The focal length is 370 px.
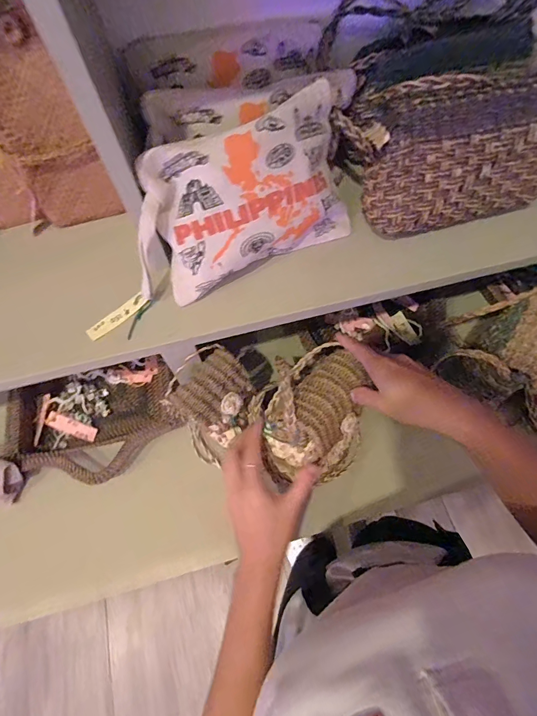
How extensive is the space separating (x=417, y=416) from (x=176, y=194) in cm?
31.4

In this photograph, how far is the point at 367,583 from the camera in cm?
34.3

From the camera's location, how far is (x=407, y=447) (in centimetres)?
52.4

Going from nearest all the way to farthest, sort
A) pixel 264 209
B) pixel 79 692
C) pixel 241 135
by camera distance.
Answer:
pixel 241 135, pixel 264 209, pixel 79 692

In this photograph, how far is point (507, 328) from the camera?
0.411 meters

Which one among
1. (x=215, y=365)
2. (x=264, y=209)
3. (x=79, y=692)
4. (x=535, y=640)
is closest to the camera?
(x=535, y=640)

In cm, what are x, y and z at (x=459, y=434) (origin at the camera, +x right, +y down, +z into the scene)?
(17.3, 6.9, 33.6)

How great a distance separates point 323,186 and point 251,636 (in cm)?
45.1

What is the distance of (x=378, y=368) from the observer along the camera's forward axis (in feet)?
1.237

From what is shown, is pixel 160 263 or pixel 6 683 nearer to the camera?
pixel 160 263

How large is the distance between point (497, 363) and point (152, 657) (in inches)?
57.32

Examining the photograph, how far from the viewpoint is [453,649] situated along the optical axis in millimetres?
203

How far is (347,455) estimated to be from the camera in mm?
501

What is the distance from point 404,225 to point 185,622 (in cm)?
142.8

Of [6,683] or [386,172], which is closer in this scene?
[386,172]

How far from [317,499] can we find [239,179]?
1.337 ft

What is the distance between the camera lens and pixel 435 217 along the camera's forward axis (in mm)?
405

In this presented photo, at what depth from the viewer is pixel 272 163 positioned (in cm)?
35.1

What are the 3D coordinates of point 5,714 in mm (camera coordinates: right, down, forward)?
(-834, 1130, 1181)

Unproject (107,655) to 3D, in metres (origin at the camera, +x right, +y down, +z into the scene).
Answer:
(-0.533, 0.985, 1.233)

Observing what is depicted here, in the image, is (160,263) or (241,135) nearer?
(241,135)

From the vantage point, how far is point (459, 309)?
61.5 centimetres

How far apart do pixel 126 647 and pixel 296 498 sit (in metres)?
1.295
